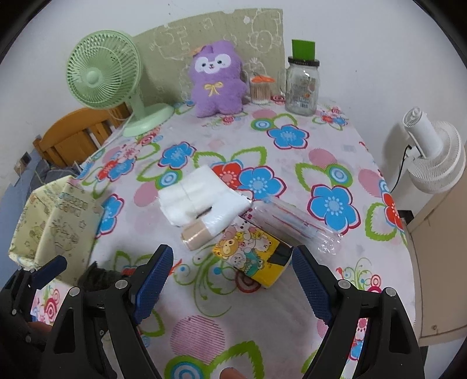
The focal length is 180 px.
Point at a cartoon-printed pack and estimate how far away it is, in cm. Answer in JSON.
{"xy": [253, 252], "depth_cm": 17.4}
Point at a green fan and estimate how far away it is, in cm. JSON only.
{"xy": [111, 80], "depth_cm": 25.5}
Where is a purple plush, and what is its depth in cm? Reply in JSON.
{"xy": [218, 90], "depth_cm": 35.7}
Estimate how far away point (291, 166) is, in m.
0.271
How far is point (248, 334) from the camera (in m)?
0.142
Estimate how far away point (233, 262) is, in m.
0.171
